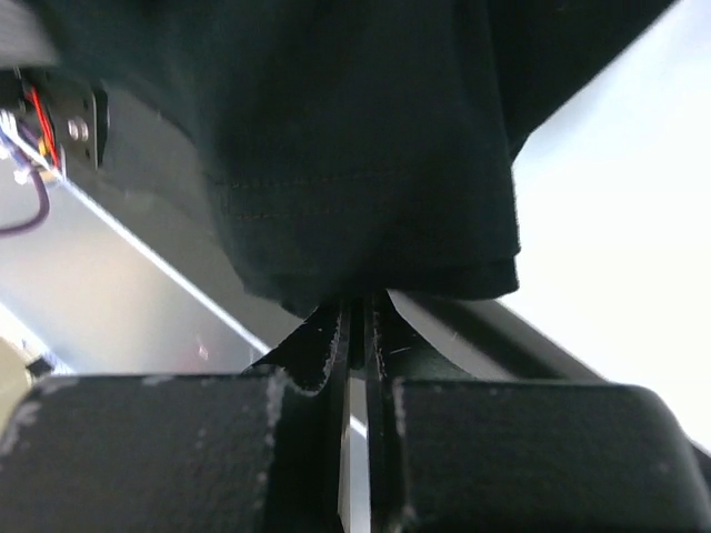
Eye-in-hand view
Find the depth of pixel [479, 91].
Around 11.5 cm.
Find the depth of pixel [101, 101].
Around 33.2 cm.
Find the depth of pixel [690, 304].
Around 17.6 cm.
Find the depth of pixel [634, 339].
Around 19.3 cm.
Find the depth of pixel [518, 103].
Around 14.1 cm.
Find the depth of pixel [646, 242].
Around 17.7 cm.
